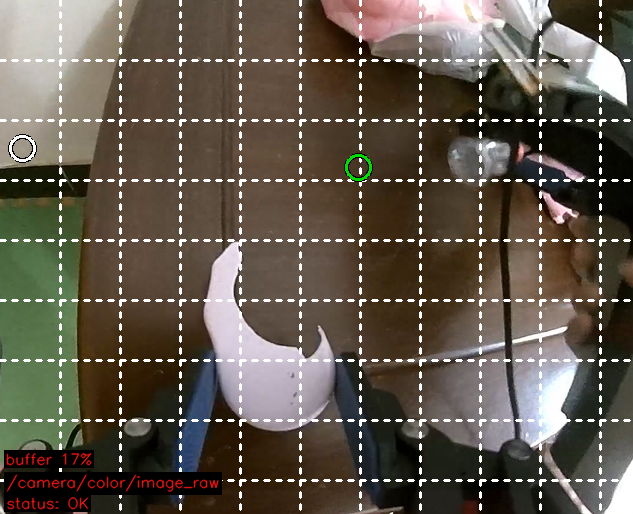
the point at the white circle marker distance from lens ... 424 millimetres
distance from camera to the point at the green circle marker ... 195 millimetres
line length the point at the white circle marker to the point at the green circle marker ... 568 millimetres
